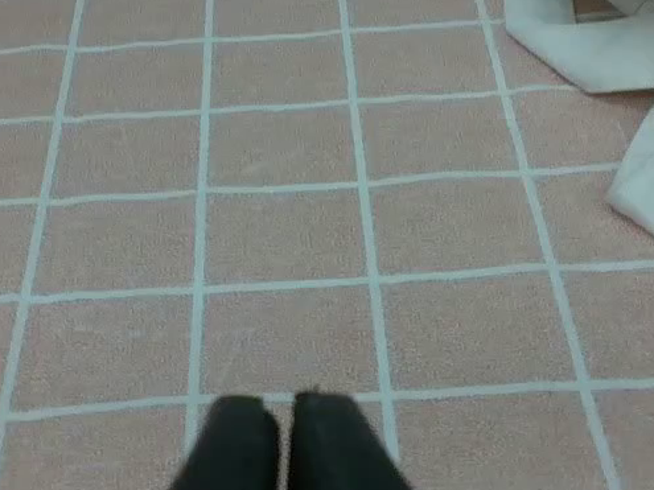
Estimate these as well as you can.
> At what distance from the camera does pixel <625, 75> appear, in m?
The camera is 0.360 meters from pixel <625, 75>.
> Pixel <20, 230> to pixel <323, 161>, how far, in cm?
I get 9.1 centimeters.
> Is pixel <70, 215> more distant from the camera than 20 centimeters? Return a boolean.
True
